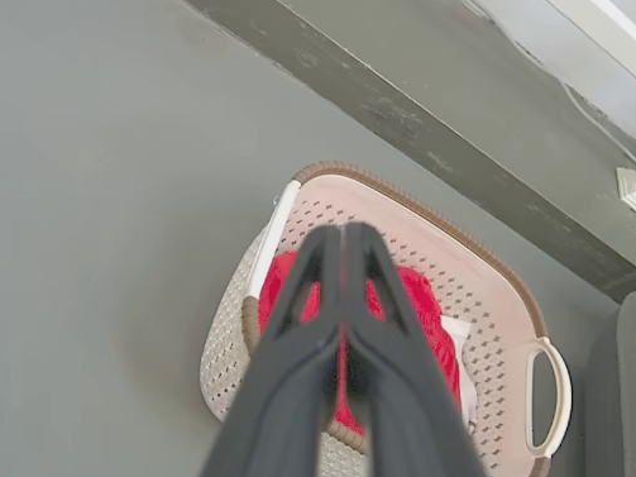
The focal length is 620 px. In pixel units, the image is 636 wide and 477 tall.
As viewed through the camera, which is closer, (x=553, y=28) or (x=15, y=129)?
(x=15, y=129)

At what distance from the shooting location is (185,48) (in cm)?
68.4

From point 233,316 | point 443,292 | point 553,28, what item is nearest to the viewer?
point 233,316

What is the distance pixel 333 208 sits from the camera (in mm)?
554

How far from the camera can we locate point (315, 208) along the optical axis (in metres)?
0.552

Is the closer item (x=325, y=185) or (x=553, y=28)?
(x=325, y=185)

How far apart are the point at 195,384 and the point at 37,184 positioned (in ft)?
0.712

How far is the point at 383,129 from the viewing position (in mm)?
788

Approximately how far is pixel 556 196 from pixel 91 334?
0.622 meters

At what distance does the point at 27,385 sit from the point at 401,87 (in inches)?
20.47

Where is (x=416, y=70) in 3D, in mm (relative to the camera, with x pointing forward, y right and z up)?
(783, 127, 218)

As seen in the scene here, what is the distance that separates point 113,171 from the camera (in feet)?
1.867

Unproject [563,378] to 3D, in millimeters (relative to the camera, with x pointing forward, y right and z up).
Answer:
(525, 208, -118)

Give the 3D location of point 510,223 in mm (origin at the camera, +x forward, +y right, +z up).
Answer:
(855, 267, 22)

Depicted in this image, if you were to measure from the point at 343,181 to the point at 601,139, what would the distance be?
0.662m

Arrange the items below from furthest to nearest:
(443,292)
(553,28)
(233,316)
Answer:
(553,28), (443,292), (233,316)

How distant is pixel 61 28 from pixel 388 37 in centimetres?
39.7

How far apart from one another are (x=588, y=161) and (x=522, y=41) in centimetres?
24.4

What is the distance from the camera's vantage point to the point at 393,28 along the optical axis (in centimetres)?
80.4

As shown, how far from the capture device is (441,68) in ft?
2.705

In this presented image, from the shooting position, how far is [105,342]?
498 millimetres

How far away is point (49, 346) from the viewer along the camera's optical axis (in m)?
0.474

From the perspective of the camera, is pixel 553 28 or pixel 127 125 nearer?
pixel 127 125
